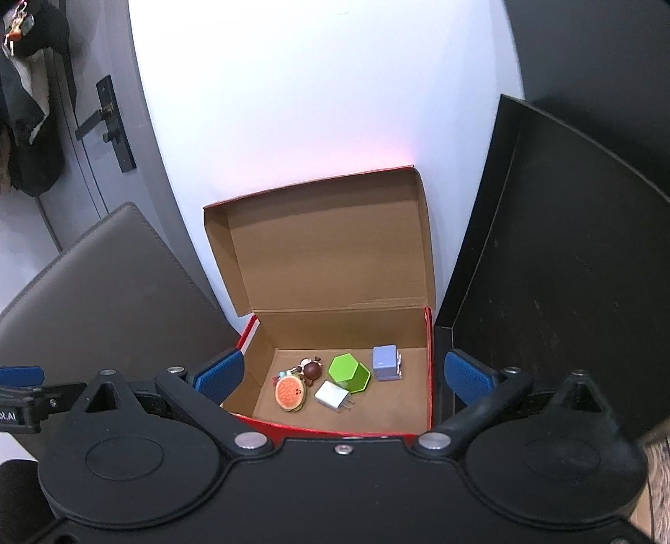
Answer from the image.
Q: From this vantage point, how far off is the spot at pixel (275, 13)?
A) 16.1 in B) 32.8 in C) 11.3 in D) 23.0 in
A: C
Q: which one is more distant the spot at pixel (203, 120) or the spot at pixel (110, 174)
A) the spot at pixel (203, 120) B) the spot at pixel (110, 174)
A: B
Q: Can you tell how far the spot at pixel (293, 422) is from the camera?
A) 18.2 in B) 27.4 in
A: A
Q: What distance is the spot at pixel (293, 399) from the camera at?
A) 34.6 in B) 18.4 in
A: B
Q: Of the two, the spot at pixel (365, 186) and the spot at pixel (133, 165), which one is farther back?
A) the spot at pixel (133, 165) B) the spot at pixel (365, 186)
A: A
